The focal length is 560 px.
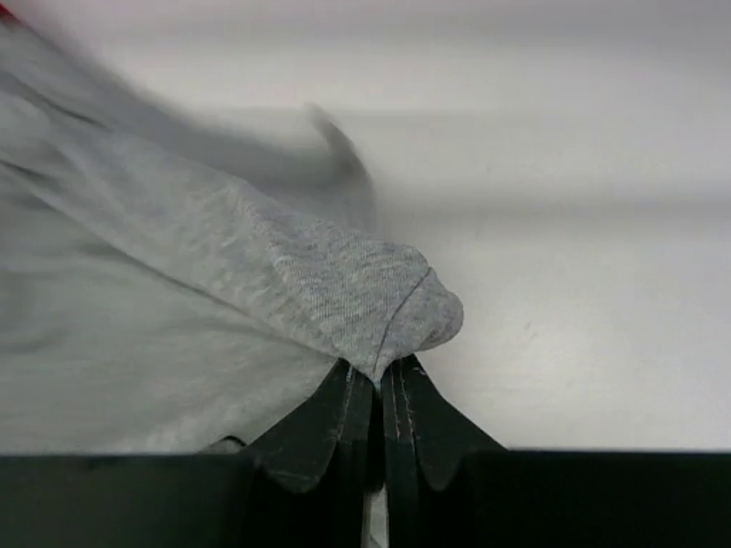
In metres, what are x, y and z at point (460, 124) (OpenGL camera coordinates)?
(0.073, 0.114, -0.427)

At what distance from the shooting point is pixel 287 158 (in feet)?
1.39

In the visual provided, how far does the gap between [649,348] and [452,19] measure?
11.49 inches

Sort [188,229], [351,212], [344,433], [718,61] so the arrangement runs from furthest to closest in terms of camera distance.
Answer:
[718,61], [351,212], [188,229], [344,433]

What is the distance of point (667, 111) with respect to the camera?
430 millimetres

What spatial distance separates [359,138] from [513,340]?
0.616ft

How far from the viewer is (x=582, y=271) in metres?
0.41

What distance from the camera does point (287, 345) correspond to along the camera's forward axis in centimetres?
37.5

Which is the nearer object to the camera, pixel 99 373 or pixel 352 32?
pixel 99 373

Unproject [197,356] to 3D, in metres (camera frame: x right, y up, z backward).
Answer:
(-0.113, -0.056, -0.378)

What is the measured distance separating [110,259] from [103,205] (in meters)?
0.04

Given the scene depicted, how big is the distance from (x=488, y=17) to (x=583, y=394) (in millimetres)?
299

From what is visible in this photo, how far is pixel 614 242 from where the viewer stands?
41.1 centimetres

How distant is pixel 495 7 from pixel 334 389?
422mm

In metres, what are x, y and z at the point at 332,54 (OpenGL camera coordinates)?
(-0.025, 0.169, -0.437)

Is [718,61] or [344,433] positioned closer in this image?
[344,433]

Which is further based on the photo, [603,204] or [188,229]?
[603,204]

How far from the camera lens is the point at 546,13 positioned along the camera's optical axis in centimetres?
44.4

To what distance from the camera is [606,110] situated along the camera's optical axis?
43.0 centimetres

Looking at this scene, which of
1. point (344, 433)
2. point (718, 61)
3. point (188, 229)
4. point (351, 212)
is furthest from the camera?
point (718, 61)

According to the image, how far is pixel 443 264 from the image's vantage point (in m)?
0.41

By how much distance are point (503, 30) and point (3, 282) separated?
16.29 inches

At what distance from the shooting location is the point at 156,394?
0.38 m
